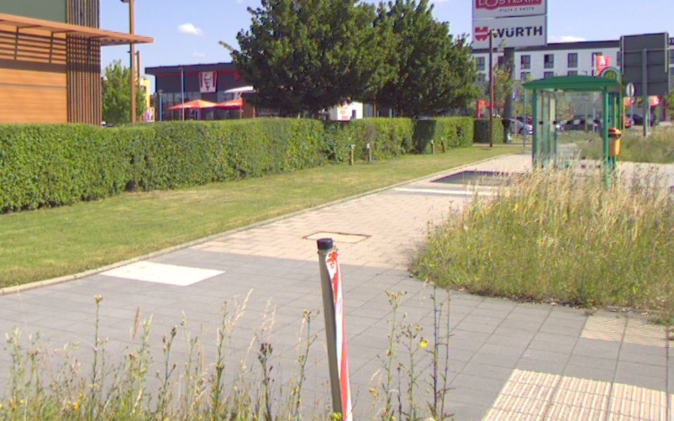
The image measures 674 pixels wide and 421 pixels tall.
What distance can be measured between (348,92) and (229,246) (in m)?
16.1

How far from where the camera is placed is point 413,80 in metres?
35.1

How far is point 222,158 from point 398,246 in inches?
362

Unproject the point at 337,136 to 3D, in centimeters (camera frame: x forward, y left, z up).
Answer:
(2644, 4, 221)

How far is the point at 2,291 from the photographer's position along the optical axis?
24.2ft

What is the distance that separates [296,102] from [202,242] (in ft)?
51.3

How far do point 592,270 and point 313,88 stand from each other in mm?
18002

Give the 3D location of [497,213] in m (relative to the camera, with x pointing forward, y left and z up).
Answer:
(12.05, -2.11, -0.01)

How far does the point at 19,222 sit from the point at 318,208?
5.23 meters

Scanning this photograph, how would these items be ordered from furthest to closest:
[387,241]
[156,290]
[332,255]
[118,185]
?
[118,185]
[387,241]
[332,255]
[156,290]

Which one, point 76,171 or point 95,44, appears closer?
point 76,171

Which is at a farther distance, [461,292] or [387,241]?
[387,241]

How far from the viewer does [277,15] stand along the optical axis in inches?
1009

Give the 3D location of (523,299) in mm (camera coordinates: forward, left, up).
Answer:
(8264, -1664, -778)

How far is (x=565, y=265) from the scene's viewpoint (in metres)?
8.86

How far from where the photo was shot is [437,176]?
22449mm

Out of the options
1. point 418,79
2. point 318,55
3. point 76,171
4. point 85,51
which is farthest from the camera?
point 418,79

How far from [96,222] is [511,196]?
19.0 ft

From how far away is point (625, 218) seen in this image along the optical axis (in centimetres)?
1161

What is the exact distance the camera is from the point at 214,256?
9.81m

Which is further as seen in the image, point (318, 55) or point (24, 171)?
point (318, 55)

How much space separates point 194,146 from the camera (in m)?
18.1

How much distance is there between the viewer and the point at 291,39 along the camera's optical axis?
26003 millimetres
